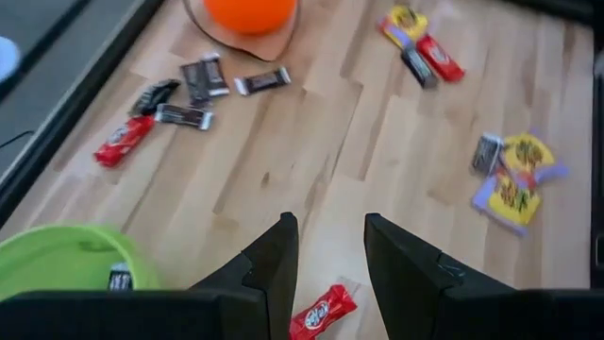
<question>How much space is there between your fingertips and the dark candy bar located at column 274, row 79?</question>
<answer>approx 395 millimetres</answer>
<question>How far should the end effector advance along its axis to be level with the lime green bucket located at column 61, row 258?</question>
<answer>166 millimetres from the fingertips.</answer>
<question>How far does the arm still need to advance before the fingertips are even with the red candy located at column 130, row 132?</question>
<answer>Approx. 307 millimetres.</answer>
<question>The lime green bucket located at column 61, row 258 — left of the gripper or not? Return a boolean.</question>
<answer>True</answer>
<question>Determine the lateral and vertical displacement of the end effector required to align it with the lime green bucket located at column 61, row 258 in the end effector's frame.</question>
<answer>Go 261 millimetres left and 134 millimetres down.</answer>
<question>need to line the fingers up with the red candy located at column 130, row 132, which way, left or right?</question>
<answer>Left!</answer>
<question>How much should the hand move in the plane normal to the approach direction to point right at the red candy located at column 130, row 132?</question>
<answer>Shift 247 millimetres left and 34 millimetres down.</answer>
